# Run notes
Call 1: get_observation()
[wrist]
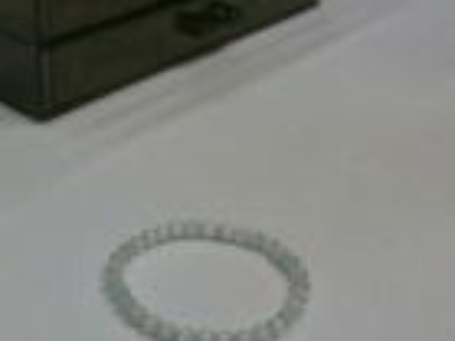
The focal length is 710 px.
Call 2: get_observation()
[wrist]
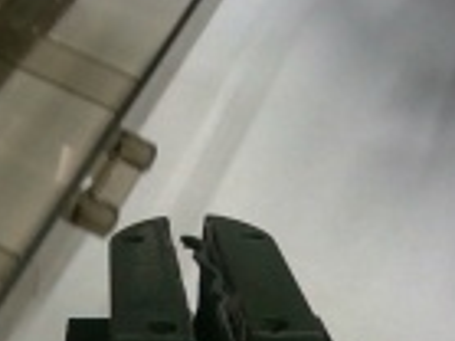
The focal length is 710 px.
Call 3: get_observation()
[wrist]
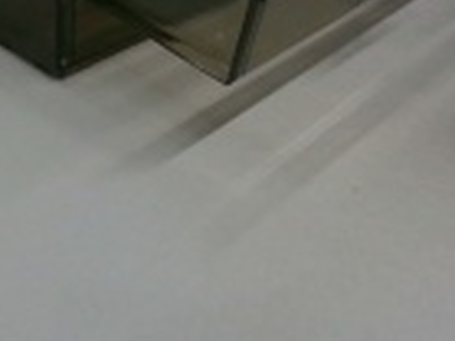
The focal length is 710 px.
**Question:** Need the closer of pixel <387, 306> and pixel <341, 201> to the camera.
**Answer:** Pixel <387, 306>.

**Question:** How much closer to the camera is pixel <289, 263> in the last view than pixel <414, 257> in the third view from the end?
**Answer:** 0.046 m.

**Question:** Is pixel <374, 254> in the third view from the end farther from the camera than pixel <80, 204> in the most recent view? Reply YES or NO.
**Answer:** YES.

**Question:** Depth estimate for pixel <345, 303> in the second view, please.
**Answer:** 0.247 m.

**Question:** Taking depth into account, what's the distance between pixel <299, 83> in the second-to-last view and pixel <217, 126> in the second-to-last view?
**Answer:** 0.044 m.

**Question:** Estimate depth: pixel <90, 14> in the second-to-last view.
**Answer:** 0.313 m.

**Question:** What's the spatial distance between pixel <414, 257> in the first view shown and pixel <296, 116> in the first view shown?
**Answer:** 0.108 m.

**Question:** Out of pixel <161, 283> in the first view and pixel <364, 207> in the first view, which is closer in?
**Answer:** Pixel <161, 283> in the first view.

